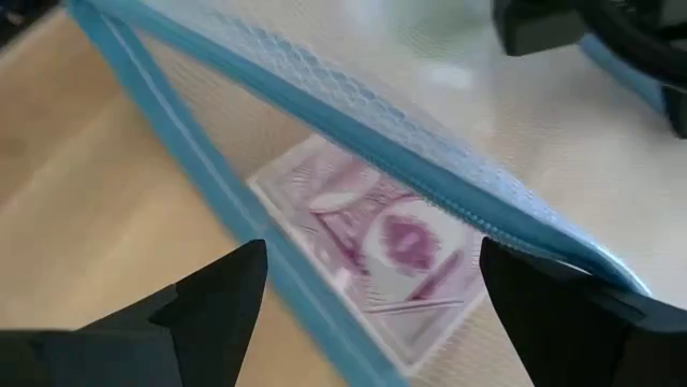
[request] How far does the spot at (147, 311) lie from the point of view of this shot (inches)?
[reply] Estimated at 2.4 in.
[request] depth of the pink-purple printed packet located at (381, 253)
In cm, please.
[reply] I'd say 14.8 cm.
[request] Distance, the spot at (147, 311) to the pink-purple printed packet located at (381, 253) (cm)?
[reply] About 10.1 cm, straight-line.
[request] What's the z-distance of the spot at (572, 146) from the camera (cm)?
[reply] 18.3 cm or so.
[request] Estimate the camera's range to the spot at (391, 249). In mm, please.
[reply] I'd say 149 mm.
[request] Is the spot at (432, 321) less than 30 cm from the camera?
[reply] yes
